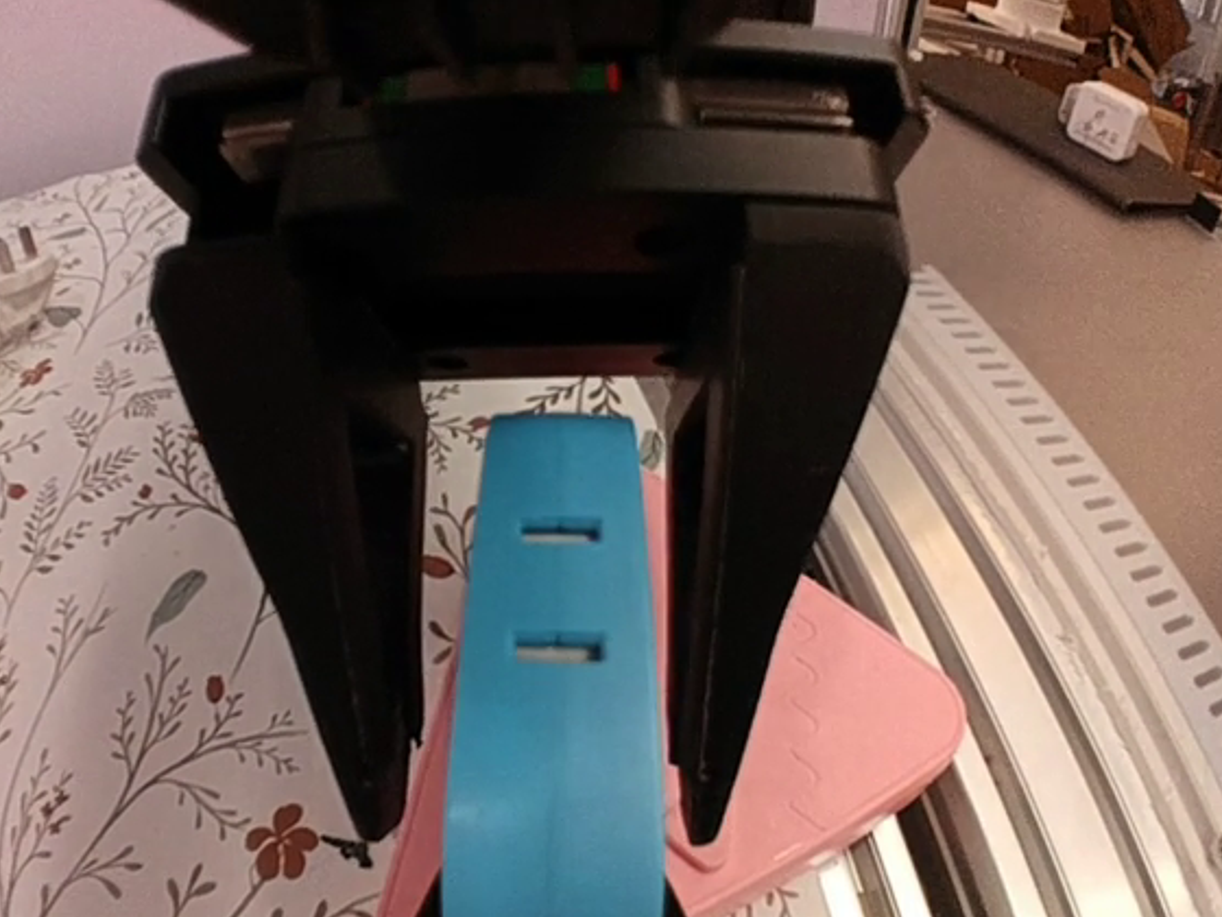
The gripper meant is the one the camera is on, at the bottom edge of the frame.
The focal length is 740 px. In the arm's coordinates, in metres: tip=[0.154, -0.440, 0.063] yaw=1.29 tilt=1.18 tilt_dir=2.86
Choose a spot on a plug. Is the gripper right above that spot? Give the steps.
Plug: at (20, 287)
Spot straight below the gripper: (547, 881)
Error right in the image ≈ -0.248 m
Error up in the image ≈ 0.239 m
Image right, in the arm's axes = (cos(yaw), sin(yaw)) = (cos(1.29), sin(1.29)) = (0.277, 0.961)
Image up, in the arm's axes = (-sin(yaw), cos(yaw)) = (-0.961, 0.277)
Move = error right × image right + error up × image up = -0.248 × (0.277, 0.961) + 0.239 × (-0.961, 0.277) = (-0.298, -0.172) m
Goal = tip + move = (0.154, -0.440) + (-0.298, -0.172) = (-0.144, -0.612) m
Length of the move = √((-0.298)² + (-0.172)²) = 0.344 m
Lined up (within 0.02 m)? 0.344 ≥ 0.02, so no
